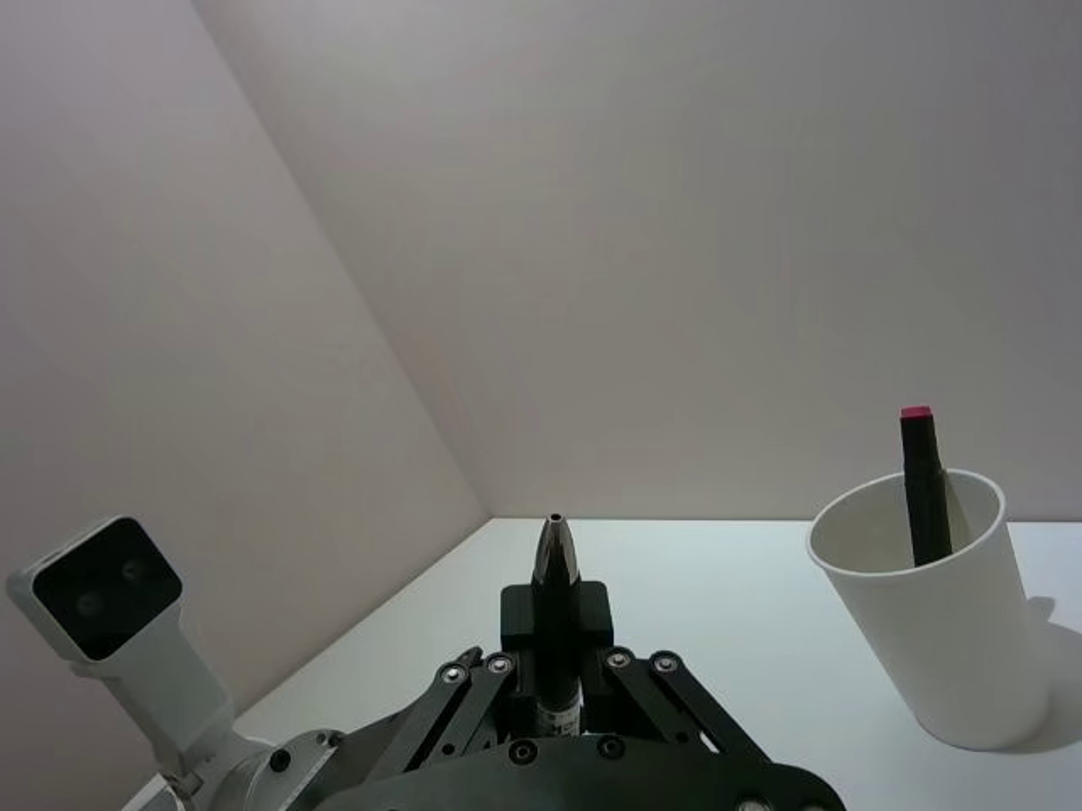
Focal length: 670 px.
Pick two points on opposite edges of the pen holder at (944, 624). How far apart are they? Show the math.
Physical size ≈ 13.1 cm
Opposite edges: (893, 475), (961, 745)
Size in the image = √((961 − 893)² + (745 − 475)²) = 278 px
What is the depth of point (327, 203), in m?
0.834
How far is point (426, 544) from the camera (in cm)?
89.6
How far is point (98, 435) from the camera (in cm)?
68.0
